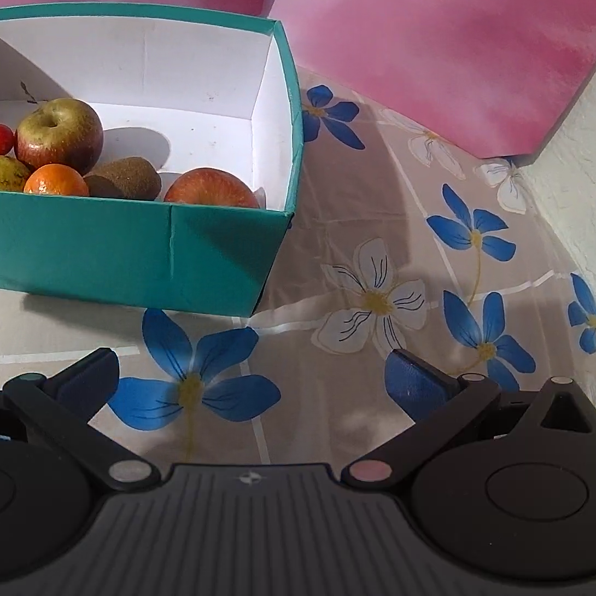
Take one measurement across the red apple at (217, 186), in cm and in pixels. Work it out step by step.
Physical span ≈ 4.9 cm
Opposite edges: (172, 184), (249, 189)
Span in pixels = √((249 - 172)² + (189 - 184)²) = 77 px
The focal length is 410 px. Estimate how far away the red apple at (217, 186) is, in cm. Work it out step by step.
Depth = focal length × physical span / span in pixels = 410 × 4.9 / 77 = 26.1 cm
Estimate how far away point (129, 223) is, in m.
0.177
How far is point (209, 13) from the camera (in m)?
0.279
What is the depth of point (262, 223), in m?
0.178
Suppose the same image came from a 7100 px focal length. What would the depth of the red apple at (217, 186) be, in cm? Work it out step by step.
Depth = focal length × physical span / span in pixels = 7100 × 4.9 / 77 = 451.8 cm
